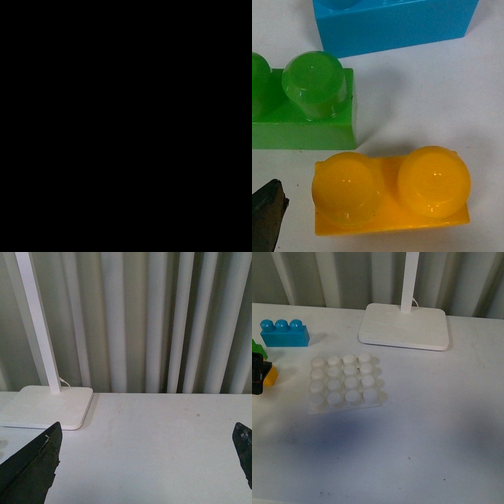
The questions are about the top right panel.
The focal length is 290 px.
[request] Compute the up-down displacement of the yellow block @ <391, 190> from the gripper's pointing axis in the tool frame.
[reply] 1.0cm down
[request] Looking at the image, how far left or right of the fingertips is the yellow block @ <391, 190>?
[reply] 0.3cm to the left
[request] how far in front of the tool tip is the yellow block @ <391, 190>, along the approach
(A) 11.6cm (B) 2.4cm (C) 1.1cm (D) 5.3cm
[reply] C
